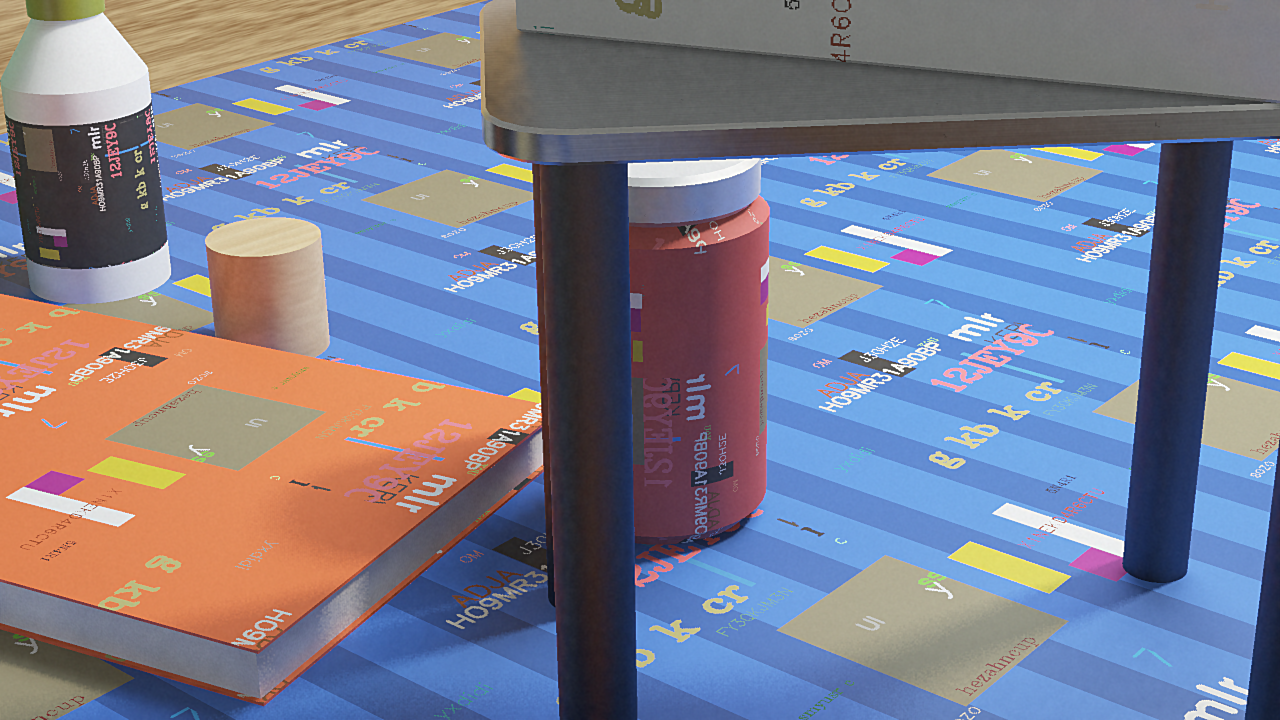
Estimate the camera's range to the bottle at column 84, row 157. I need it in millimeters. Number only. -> 795
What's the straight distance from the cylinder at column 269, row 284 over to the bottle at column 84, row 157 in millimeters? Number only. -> 110
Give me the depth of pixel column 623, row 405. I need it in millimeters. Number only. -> 455
